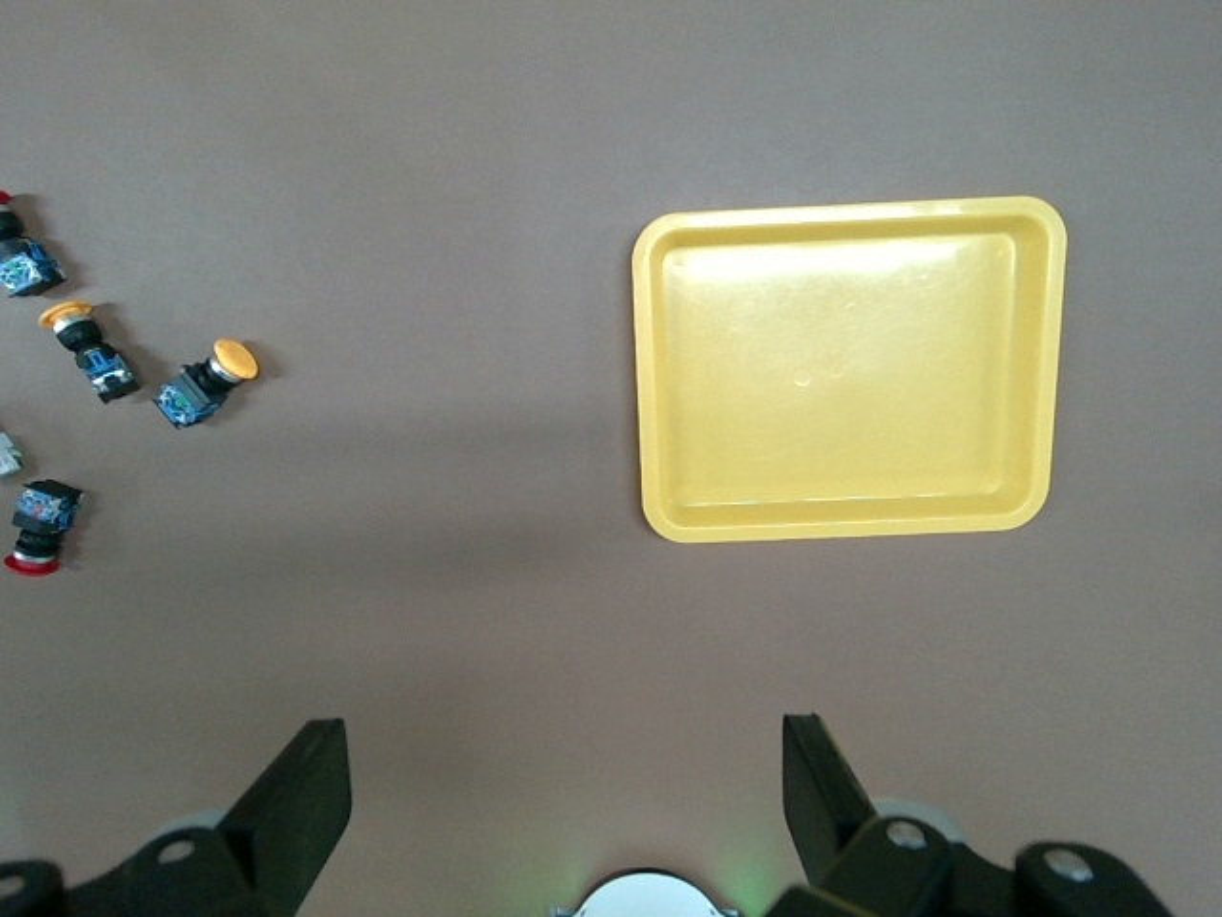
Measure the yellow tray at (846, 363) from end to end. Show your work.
Actual size ≈ 32.9 cm
Opposite edges: (639, 379), (1057, 361)
Size in the image = √((1057 − 639)² + (379 − 361)²) = 418 px
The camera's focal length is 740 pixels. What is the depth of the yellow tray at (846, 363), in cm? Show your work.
Distance = focal length × actual size ÷ size in the image = 740 × 32.9 ÷ 418 = 58.2 cm
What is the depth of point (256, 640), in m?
0.677
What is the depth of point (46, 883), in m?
0.097
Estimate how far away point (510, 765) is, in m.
0.696
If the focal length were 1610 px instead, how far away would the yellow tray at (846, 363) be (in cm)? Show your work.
Distance = focal length × actual size ÷ size in the image = 1610 × 32.9 ÷ 418 = 126.7 cm
